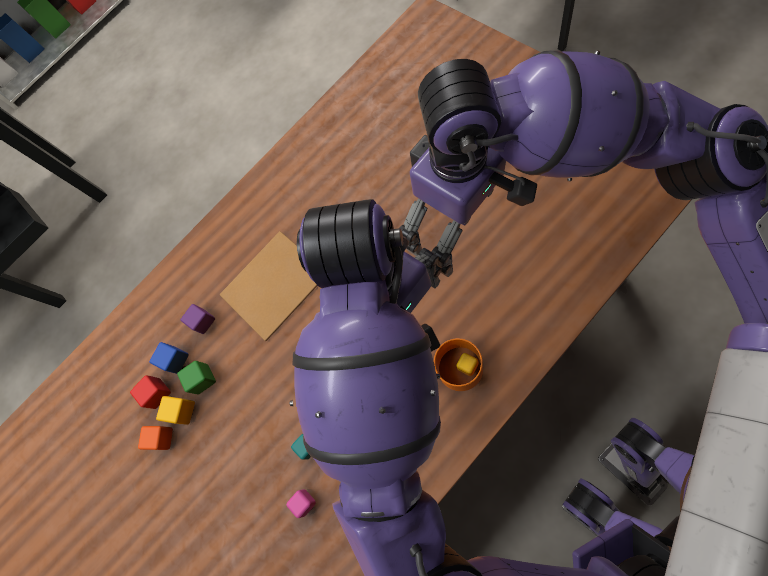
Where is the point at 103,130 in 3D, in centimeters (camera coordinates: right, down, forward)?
(-159.3, -89.4, 273.0)

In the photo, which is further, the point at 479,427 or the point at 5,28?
the point at 5,28

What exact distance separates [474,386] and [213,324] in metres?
0.702

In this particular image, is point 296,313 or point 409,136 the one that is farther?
point 409,136

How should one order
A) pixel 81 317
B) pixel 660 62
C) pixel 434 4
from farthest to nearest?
pixel 81 317, pixel 660 62, pixel 434 4

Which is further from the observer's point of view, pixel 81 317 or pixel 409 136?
pixel 81 317

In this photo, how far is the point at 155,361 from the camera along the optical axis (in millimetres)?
1221

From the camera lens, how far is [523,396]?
1.067 meters

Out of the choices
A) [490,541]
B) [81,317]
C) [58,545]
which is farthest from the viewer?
[81,317]

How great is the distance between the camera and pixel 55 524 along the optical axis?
1.200 meters

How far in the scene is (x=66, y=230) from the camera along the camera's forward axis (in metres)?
2.546

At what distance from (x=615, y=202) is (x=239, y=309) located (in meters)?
0.988

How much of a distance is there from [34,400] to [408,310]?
4.325 ft

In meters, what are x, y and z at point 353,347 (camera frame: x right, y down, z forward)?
(-0.023, 0.045, 0.365)

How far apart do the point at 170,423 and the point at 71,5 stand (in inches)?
122.19

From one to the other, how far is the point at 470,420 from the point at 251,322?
60.6 cm

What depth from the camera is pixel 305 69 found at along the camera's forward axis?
2.559 meters

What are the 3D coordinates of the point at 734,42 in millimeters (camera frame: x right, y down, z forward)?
(1524, -1067, 2090)

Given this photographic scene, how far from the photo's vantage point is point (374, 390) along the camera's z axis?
14.20 inches

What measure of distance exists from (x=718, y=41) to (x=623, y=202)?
1.565 m

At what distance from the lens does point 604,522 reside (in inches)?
46.02

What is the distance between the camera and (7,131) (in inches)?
80.43

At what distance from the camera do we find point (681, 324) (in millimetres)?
1771
